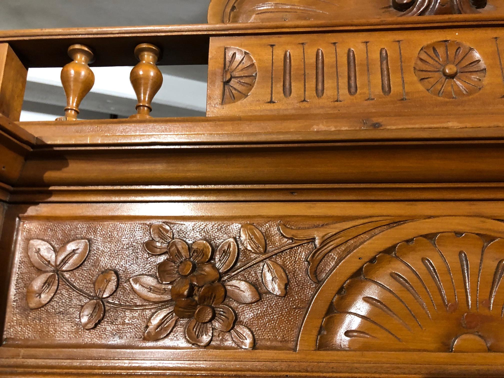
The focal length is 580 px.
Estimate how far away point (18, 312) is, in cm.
47.2
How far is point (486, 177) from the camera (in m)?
0.461
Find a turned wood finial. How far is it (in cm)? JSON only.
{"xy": [76, 79], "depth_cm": 51.4}
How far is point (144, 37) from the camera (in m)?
0.516
